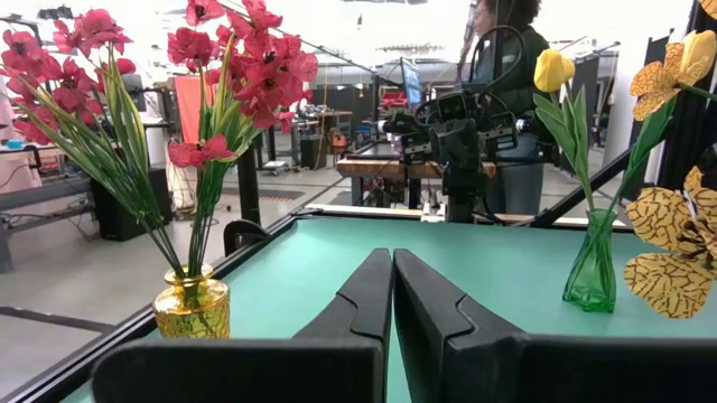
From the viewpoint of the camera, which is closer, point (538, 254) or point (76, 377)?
point (76, 377)

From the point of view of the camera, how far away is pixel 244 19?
0.233 metres

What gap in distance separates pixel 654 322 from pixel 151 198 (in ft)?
1.917

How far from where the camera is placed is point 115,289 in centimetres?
246.0

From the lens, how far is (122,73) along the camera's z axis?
1.086ft

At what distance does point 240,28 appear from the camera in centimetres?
22.5

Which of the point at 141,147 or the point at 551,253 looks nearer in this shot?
the point at 141,147

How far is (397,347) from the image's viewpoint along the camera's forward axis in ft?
1.326

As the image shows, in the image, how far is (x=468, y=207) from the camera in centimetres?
74.4

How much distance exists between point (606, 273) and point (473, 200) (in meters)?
0.311

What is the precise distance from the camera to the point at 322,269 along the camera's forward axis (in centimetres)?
59.6

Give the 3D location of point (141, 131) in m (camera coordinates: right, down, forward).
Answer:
(-0.207, -0.069, 0.339)

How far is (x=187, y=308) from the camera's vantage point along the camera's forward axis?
0.349 m

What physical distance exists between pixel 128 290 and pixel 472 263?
2.591 metres

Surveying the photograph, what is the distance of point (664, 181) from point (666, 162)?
1.34 inches

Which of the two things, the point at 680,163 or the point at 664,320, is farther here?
the point at 680,163

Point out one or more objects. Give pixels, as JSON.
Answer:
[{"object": "clear green vase", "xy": [589, 269]}, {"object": "person", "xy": [504, 34]}]

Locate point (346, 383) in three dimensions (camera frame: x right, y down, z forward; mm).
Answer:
(-1, 17, 35)
